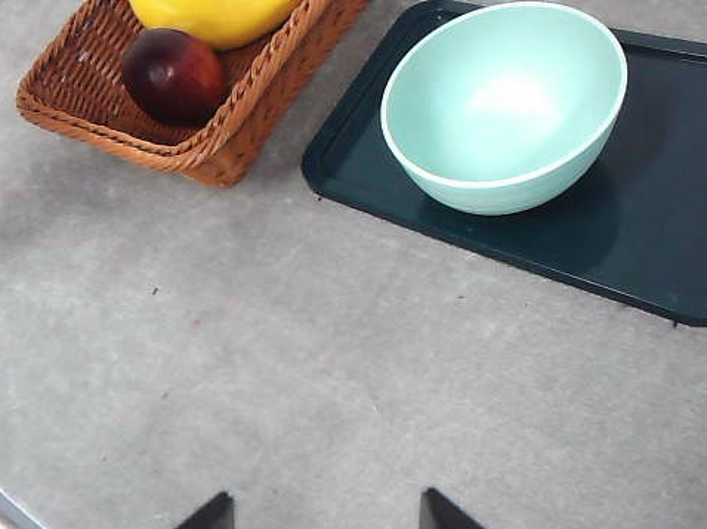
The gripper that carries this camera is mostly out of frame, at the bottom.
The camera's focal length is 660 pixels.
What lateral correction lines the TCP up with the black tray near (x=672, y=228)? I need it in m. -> Roughly 0.17 m to the right for the black tray near (x=672, y=228).
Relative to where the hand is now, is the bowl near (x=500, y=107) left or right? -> Right for the bowl near (x=500, y=107).
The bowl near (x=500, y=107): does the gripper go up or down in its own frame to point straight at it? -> For pointing at the bowl near (x=500, y=107), the required vertical shift in the gripper's frame is up.
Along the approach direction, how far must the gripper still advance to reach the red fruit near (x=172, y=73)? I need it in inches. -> Around 14 in forward.
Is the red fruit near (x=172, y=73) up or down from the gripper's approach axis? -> To aim directly at the red fruit near (x=172, y=73), the end effector must shift, in its own frame, up.
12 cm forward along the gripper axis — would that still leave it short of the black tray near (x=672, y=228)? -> yes
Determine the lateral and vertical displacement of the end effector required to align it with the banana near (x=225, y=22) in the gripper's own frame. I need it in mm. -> Aligning the claw with the banana near (x=225, y=22) in the tool frame takes 68 mm to the left and 117 mm up.
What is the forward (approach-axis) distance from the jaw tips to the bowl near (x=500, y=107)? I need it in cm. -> Estimated 31 cm.
